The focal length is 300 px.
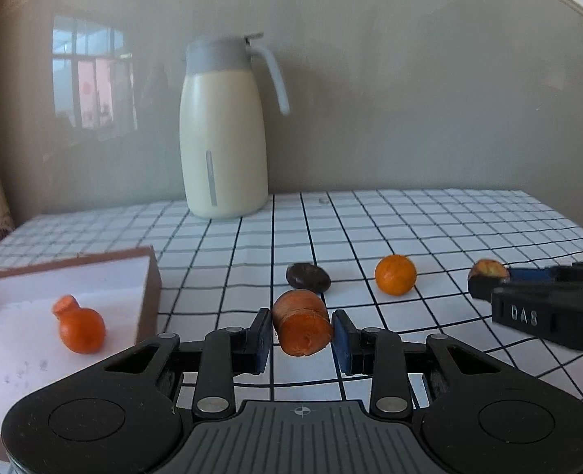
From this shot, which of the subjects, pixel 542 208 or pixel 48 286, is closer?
pixel 48 286

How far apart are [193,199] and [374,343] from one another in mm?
393

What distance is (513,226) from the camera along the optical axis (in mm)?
395

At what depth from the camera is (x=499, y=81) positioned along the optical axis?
1.527 feet

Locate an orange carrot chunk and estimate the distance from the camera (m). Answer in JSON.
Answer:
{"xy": [303, 323], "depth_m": 0.131}

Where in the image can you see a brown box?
(150, 288)

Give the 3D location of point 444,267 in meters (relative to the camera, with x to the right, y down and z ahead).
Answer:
(0.172, 0.033, 0.311)

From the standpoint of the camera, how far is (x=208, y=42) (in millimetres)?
343

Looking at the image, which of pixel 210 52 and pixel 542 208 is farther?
pixel 542 208

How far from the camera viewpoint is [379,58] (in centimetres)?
45.8

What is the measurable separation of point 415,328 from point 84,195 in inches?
25.26

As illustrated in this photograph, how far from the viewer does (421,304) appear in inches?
10.17

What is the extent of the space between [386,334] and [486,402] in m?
0.048

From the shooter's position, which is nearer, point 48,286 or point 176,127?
point 48,286

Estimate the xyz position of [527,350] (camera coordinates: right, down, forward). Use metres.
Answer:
(0.198, 0.095, 0.187)

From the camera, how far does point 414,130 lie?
0.515 m

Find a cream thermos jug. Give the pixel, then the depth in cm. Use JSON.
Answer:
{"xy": [224, 133], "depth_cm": 39.3}

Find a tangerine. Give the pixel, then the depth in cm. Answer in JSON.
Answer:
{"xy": [396, 274], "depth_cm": 26.0}

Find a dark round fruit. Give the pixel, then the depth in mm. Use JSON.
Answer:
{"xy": [308, 278], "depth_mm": 271}

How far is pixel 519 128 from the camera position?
0.508 meters

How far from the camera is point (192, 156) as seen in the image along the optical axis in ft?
1.331

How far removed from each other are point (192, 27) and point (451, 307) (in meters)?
0.564
